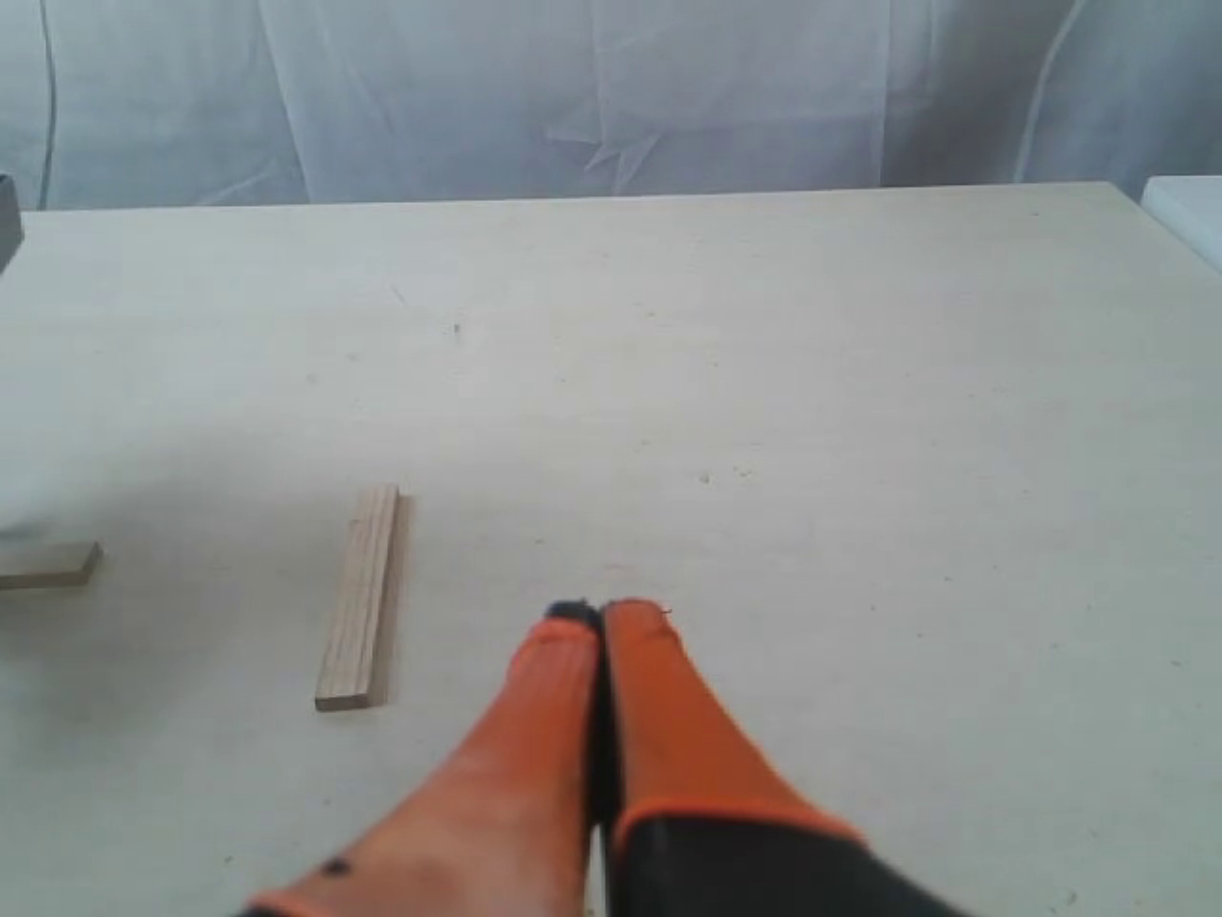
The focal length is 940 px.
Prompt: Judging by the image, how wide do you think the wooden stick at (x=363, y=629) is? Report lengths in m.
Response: My estimate is 0.020 m.

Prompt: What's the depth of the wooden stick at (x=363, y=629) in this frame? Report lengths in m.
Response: About 0.335 m from the camera.

